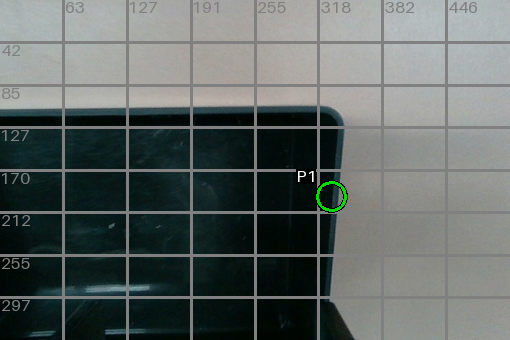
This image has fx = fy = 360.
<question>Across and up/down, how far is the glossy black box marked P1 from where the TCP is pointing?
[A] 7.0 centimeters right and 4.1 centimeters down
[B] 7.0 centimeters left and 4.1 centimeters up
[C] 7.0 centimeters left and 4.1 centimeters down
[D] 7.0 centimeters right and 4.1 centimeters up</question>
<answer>[D]</answer>
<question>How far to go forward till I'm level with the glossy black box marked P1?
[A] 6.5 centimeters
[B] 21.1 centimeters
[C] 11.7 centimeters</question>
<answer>[A]</answer>
